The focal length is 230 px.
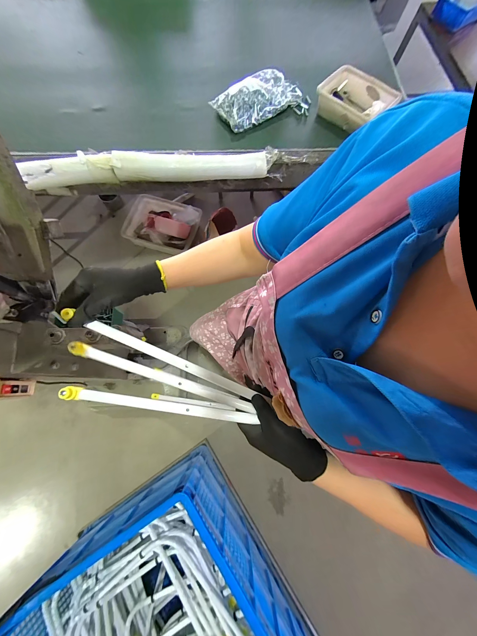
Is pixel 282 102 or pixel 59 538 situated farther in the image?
pixel 59 538

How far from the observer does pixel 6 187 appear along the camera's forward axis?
0.213 m

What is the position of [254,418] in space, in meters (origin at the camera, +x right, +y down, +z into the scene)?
(0.027, 0.166, 0.372)

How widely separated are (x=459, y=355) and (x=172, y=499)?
0.772 m

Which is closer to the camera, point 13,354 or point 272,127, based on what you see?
point 13,354

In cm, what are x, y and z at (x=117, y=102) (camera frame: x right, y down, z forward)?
(-44.4, -78.8, 82.6)

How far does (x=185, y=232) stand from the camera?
1.585 m

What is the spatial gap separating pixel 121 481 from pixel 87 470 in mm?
202

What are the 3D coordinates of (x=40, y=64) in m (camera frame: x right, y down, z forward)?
(-0.776, -0.991, 0.883)

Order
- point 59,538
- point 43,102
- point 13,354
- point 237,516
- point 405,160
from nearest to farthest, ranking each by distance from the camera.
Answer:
point 405,160, point 13,354, point 43,102, point 237,516, point 59,538

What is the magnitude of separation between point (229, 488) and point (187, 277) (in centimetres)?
121.9

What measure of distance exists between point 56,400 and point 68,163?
4.104ft

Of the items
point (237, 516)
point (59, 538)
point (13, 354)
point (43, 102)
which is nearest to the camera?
point (13, 354)

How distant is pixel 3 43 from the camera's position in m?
0.960

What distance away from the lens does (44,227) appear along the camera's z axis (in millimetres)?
251

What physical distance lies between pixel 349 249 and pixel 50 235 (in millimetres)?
321

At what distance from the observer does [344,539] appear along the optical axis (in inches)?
52.15

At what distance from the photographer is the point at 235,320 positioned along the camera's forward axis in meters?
0.648

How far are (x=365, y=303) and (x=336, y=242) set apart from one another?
6.1cm

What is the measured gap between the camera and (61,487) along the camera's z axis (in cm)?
123.2

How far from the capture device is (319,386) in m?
0.223

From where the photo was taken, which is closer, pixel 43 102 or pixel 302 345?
pixel 302 345

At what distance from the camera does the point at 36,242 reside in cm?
25.1
